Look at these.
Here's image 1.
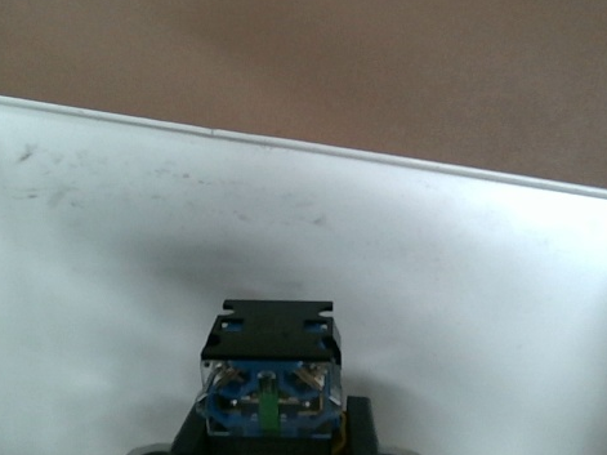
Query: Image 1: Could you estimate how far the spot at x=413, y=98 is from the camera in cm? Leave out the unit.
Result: 29.6
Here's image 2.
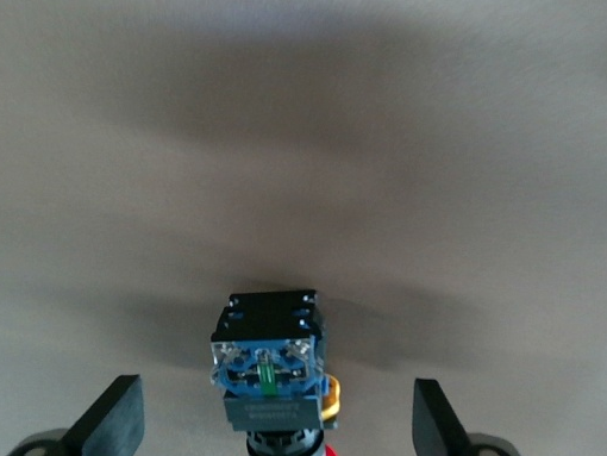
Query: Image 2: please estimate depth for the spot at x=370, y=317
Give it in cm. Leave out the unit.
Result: 16.9
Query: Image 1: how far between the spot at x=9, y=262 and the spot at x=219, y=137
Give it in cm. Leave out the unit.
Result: 10.3
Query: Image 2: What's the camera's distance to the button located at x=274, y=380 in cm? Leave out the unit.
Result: 14.8
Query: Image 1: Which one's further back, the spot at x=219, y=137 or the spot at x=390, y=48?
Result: spot at x=390, y=48
